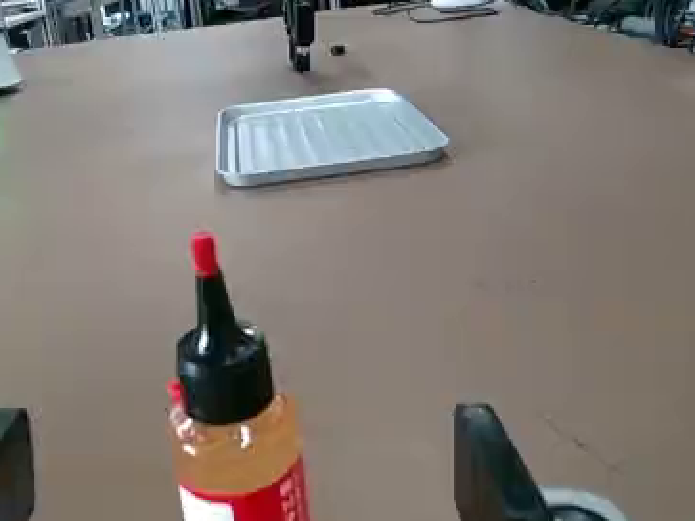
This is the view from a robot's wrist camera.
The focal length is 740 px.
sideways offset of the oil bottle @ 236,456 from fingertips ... left: 0.4 cm
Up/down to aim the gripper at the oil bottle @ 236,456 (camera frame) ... down
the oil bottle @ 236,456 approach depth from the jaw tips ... 1.6 cm
